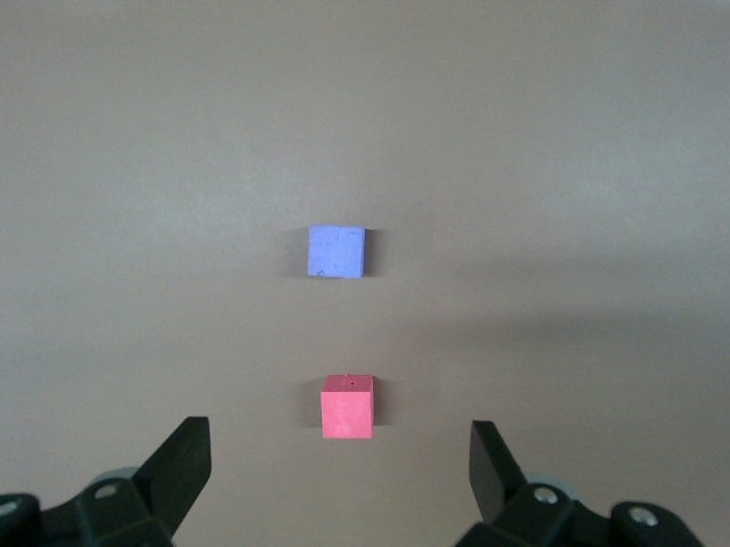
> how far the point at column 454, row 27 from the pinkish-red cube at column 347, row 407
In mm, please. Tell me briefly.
Estimated: 477 mm.
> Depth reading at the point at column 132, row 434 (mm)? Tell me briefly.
Roughly 608 mm.
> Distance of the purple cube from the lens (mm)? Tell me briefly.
Somewhere near 508 mm.
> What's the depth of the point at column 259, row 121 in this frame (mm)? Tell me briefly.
Approximately 555 mm.
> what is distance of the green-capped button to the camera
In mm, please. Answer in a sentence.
There isn't a green-capped button in this view.
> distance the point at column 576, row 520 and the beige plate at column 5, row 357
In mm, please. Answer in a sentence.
I can't find the beige plate in this picture.
